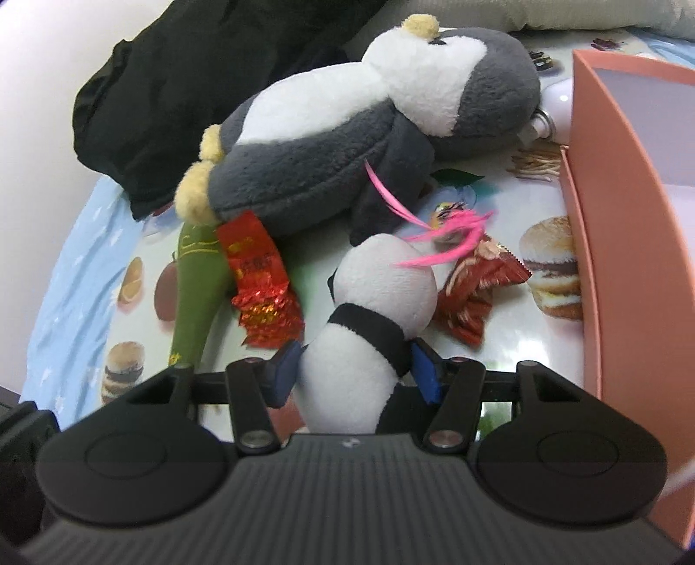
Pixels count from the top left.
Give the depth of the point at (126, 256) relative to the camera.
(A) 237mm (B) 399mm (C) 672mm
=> B
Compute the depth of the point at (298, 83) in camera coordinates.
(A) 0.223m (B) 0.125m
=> A
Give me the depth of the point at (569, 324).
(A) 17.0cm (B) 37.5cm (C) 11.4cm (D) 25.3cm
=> A
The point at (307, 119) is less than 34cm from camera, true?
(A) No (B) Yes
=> B
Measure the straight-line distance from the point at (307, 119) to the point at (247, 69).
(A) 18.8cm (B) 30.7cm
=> A
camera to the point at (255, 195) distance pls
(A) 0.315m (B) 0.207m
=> B
